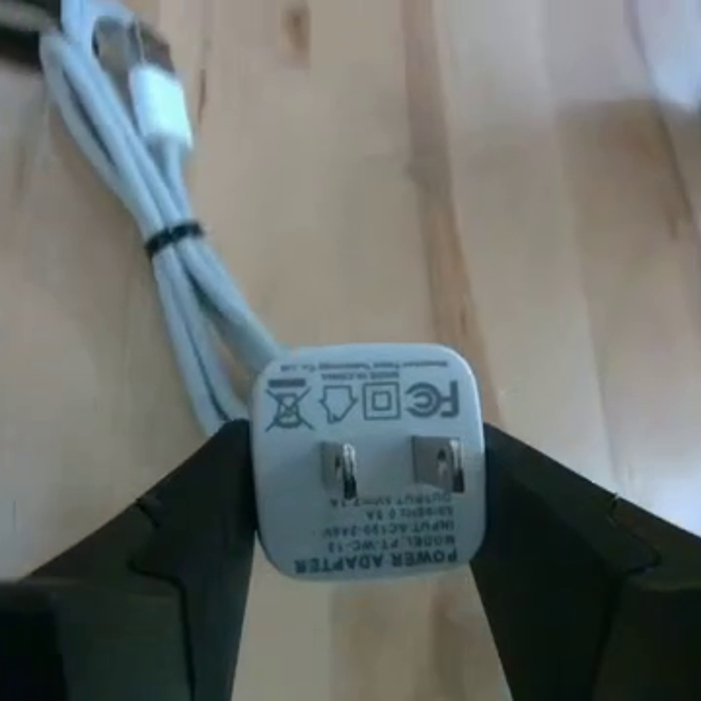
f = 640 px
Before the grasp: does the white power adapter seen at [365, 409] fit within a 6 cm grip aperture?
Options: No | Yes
Yes

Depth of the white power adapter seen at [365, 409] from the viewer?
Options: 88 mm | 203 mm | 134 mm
88 mm

